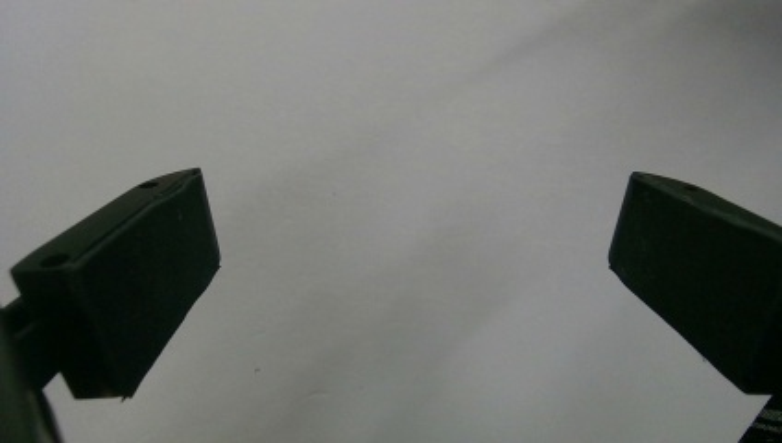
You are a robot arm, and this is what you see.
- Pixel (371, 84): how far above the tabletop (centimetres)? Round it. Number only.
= 0
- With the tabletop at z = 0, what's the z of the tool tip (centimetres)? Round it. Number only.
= 7
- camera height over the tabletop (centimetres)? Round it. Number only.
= 16
